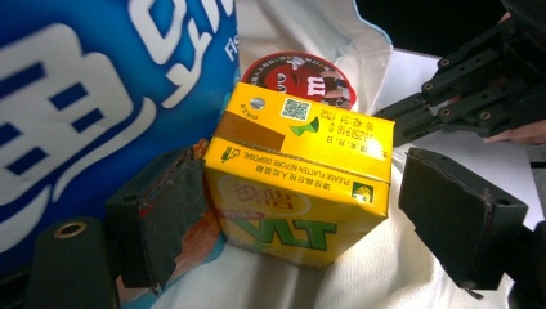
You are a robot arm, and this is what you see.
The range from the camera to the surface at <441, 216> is 0.08 m.
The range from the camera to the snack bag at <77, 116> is 0.05 m.
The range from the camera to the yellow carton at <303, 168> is 0.09 m.
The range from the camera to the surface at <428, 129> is 0.20 m.
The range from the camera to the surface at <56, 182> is 0.06 m.
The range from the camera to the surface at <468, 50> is 0.19 m.
